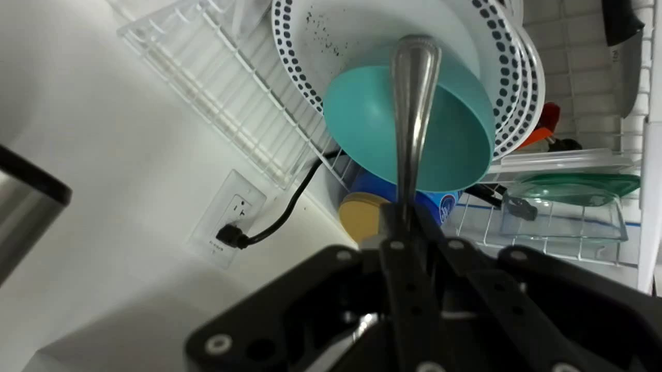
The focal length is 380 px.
**From the spoon handle seen at 414,87, how far is point 236,116?**
38.5 centimetres

**What's the range from the camera to point 65,347?**
39.3 centimetres

**Using depth, how far is point 245,219 from point 65,347?**
24.3 centimetres

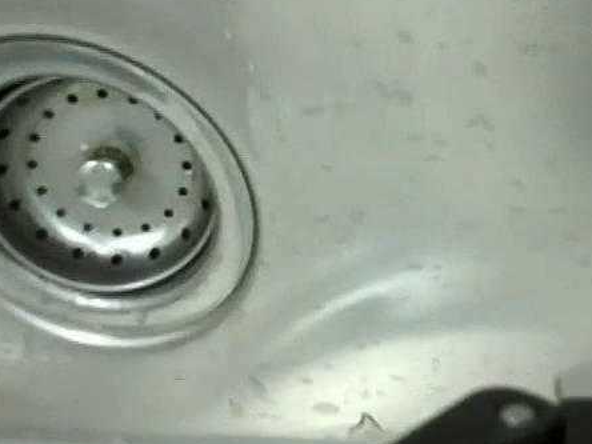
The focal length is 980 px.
**From point 332,196, how far is point 587,144?**
8.2 centimetres

**What's the range from the camera to point 587,144?**
28.2 centimetres

**Using depth, how far is point 94,100 from point 174,192?**
3.8 centimetres

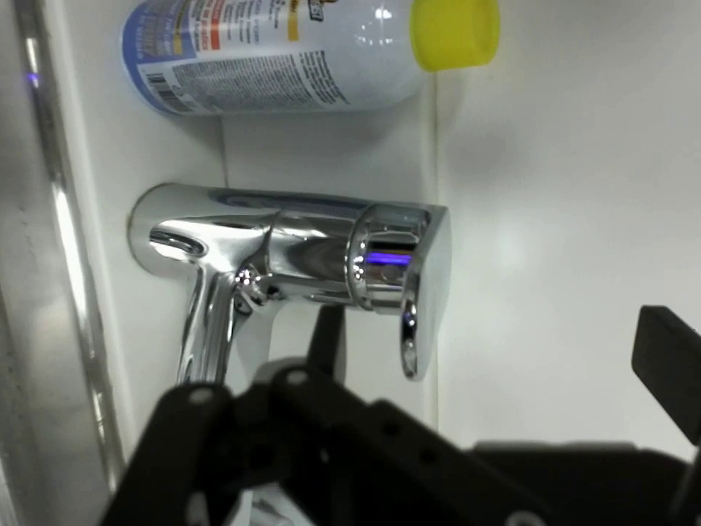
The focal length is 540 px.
**From the back wall seen at 553,183, how far is the spray can seen at 268,66?**
15.1 centimetres

**What's the range from the camera to the back wall seen at 553,183?**
26.8 centimetres

**Using depth, how far is the faucet seen at 304,249 from point 261,194?**
4.9 centimetres

